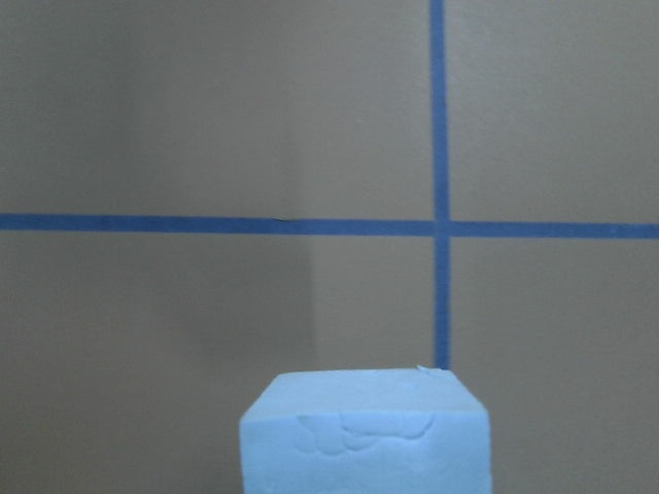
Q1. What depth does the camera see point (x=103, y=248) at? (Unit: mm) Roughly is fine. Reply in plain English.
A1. 269 millimeters from the camera.

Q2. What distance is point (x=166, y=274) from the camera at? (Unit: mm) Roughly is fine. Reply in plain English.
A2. 270 millimeters or so.

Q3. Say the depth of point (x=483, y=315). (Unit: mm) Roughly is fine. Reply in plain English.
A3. Its depth is about 276 millimeters.

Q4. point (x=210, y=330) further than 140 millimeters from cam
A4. Yes

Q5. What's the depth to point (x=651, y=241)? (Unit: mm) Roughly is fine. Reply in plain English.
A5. Depth: 285 millimeters.

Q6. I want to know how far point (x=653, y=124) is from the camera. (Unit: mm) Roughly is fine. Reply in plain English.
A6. Its depth is about 292 millimeters.

